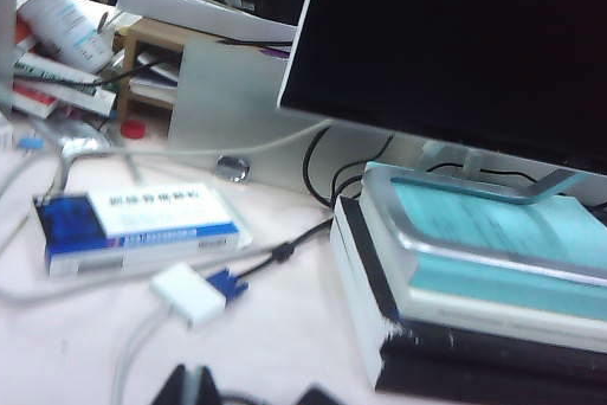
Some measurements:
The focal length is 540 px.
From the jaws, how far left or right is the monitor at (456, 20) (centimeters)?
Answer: right: 16.6 cm
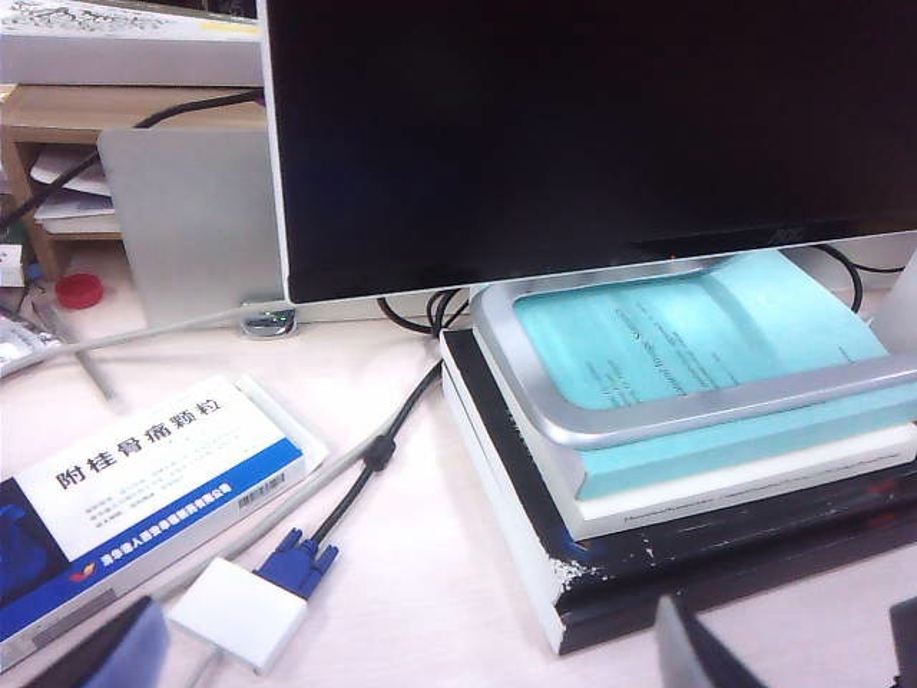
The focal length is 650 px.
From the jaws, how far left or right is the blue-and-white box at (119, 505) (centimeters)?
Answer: left: 19.2 cm
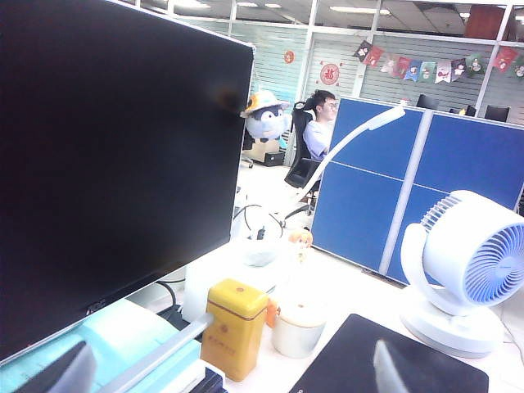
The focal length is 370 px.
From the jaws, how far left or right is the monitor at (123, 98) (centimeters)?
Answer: left: 13.8 cm
